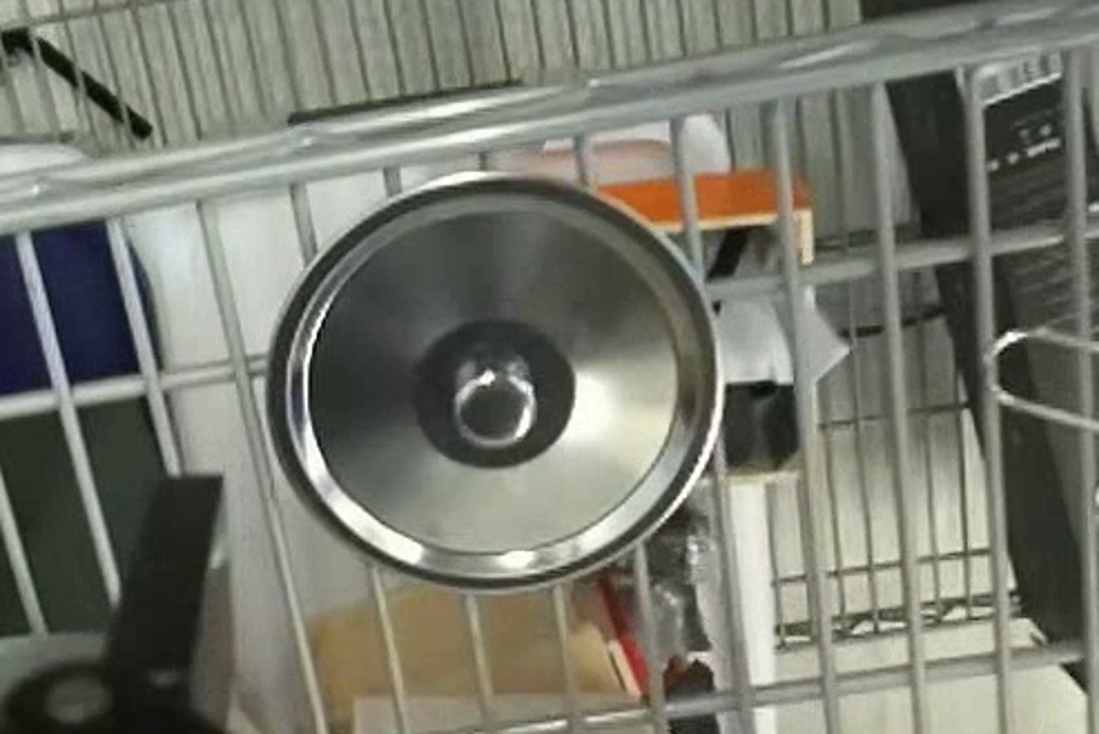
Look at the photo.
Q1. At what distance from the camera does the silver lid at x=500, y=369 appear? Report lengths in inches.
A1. Depth: 13.8 in.

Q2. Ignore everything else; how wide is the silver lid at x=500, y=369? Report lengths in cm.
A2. Probably around 9.4 cm.

